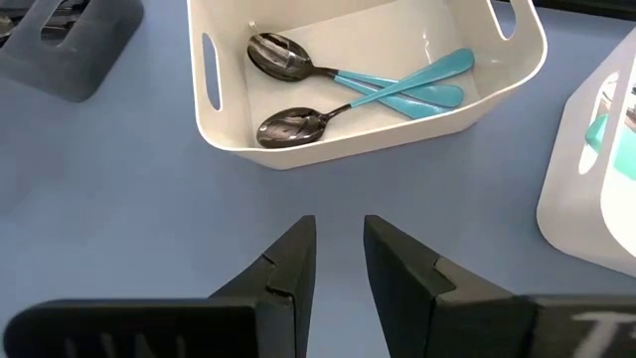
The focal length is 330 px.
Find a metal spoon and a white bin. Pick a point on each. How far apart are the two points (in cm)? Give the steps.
Metal spoon: at (294, 127), depth ≈ 24.4 cm
White bin: at (390, 35), depth ≈ 26.8 cm
Difference in the image plane ≈ 11.2 cm
Depth difference = 26.8 − 24.4 = 2.4 cm
Distance = √(difference in the image plane² + depth difference²) = √(11.2² + 2.4²) = 11.5 cm
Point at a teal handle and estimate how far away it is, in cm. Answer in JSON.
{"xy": [455, 63], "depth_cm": 24.4}
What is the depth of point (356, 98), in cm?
26.1
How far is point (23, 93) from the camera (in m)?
0.333
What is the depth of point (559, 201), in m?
0.186
